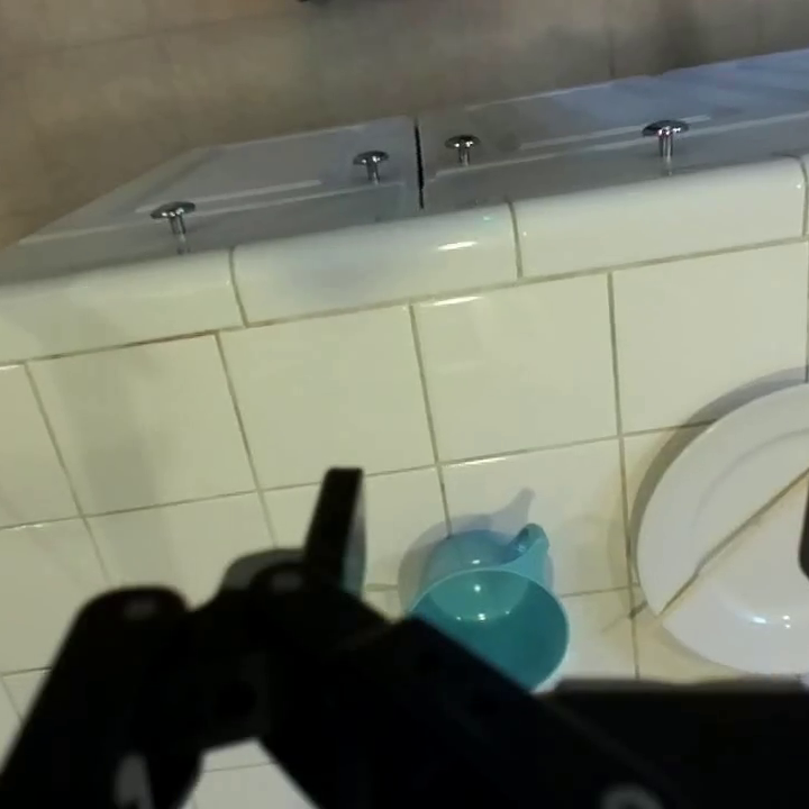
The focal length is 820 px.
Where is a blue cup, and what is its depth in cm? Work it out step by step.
Location: (487, 599)
Endpoints: (435, 545), (568, 630)
Span in pixels = √((568 - 435)² + (630 - 545)²) = 158 px
Actual span ≈ 9.4 cm
Depth = focal length × actual span / span in pixels = 820 × 9.4 / 158 = 48.8 cm
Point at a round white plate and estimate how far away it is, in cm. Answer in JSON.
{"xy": [751, 616], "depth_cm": 53.9}
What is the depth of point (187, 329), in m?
0.466
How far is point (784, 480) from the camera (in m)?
0.506
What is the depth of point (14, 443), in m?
0.492
